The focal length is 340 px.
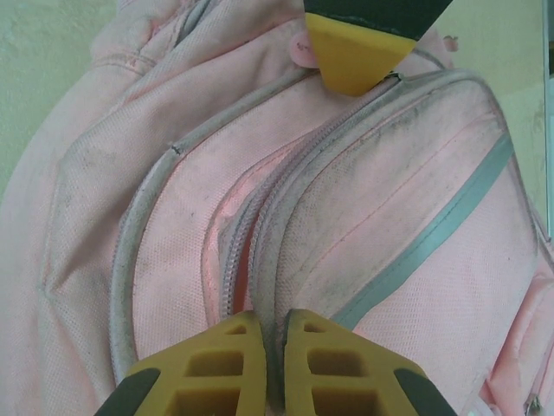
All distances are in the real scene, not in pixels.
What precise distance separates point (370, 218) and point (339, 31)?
66 millimetres

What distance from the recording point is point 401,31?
102 mm

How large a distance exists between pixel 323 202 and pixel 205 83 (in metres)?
0.06

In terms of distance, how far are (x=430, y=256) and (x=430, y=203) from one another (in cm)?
2.4

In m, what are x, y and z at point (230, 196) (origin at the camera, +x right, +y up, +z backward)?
(-0.016, 0.003, -0.120)

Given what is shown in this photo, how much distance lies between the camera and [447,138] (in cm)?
15.6

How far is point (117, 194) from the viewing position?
0.12 metres

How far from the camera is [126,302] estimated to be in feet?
0.36

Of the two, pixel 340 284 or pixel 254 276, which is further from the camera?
pixel 340 284

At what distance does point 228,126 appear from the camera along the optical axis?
13.0cm

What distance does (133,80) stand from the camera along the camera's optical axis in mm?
126

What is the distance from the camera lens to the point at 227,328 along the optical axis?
0.265ft

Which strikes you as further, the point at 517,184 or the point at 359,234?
the point at 517,184

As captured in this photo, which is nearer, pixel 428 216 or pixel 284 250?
pixel 284 250

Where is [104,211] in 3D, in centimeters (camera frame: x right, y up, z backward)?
(-5.8, -0.2, -11.4)

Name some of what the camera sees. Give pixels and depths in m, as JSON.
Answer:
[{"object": "partly open zip", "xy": [232, 261], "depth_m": 0.105}]

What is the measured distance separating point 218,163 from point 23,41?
119 mm

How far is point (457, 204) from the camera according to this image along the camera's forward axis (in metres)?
0.15
